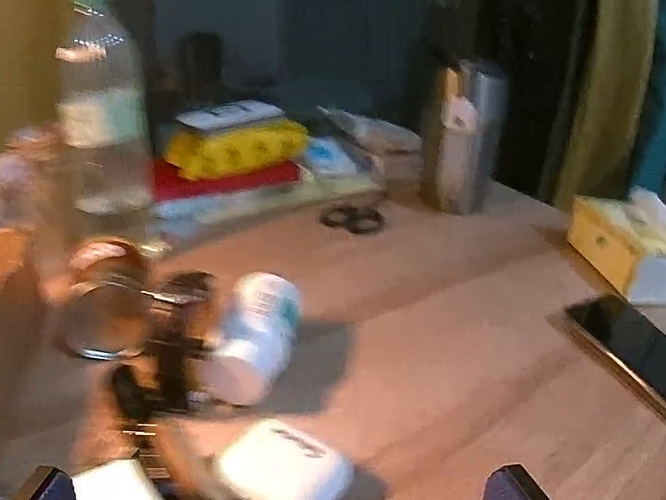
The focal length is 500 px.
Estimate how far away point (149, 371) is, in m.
0.288
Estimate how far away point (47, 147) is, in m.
0.355
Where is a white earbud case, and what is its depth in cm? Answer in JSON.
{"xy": [287, 473], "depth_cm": 20.2}
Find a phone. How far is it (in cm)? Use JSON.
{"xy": [663, 377], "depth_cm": 25.4}
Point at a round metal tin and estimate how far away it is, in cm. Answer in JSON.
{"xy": [106, 313], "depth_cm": 28.2}
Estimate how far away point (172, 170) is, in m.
0.485
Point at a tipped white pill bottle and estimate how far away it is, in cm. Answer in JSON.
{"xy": [255, 345], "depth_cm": 24.9}
